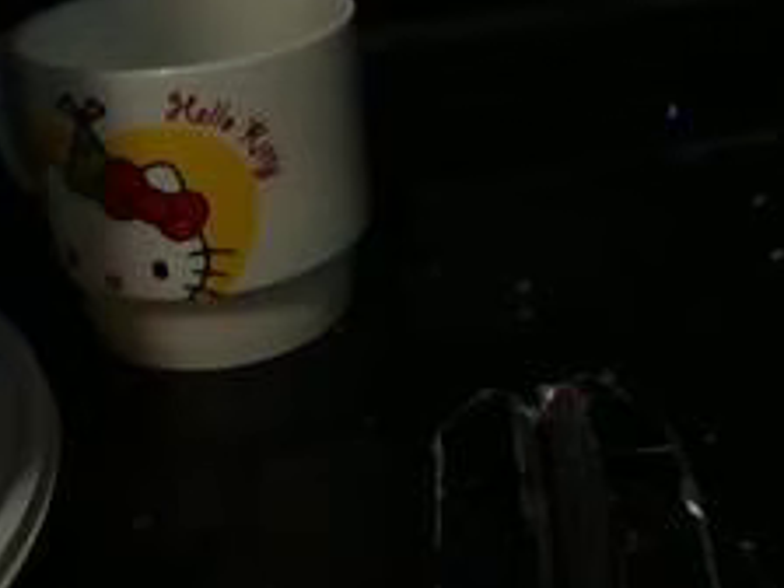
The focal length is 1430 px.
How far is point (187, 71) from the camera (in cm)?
31.3
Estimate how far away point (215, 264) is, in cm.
33.1
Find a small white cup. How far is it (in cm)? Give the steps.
Location: (180, 113)
Opposite edges: (25, 187), (363, 157)
Size in pixels = sqrt((363 - 25)^2 + (187 - 157)^2) = 339 px
True size ≈ 8.1 cm
Distance from the camera = focal length * true size / size in pixels = 1430 * 8.1 / 339 = 34.2 cm
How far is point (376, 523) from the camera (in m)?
0.29
